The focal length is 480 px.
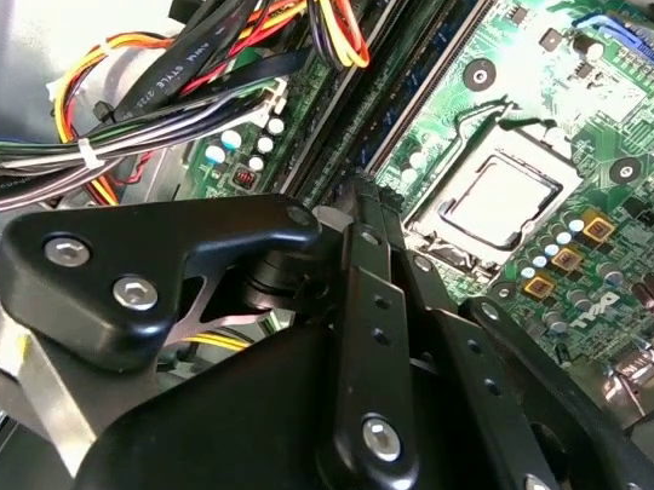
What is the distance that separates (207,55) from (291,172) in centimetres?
7.2

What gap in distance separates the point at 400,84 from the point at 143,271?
127 millimetres

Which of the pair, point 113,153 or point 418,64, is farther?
point 418,64

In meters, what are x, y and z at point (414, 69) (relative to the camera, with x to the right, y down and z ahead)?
(0.031, -0.061, 0.167)

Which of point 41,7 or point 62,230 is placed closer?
point 62,230

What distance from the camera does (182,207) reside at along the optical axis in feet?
0.31

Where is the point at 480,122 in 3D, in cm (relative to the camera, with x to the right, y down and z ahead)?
(5.8, -4.7, 18.2)

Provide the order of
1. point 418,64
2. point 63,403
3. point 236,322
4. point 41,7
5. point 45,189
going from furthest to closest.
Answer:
point 41,7 → point 418,64 → point 45,189 → point 236,322 → point 63,403

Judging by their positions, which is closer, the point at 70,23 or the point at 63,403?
the point at 63,403

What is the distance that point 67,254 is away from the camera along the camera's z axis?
72mm

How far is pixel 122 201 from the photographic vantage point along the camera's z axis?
0.688 feet

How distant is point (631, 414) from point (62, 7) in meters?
0.31

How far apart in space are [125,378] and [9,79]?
0.635ft

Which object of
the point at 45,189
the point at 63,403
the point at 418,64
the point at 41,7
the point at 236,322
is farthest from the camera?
the point at 41,7

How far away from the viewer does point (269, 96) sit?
0.16 metres

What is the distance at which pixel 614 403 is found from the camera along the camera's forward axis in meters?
0.24

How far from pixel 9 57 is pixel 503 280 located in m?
0.24

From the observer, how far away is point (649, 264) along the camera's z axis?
216 mm

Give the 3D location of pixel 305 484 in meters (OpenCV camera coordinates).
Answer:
(-0.003, 0.030, 0.060)

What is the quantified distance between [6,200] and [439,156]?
147 millimetres

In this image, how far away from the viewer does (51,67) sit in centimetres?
20.0

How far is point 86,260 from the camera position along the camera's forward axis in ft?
0.24

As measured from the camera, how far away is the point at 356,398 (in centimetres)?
6.7
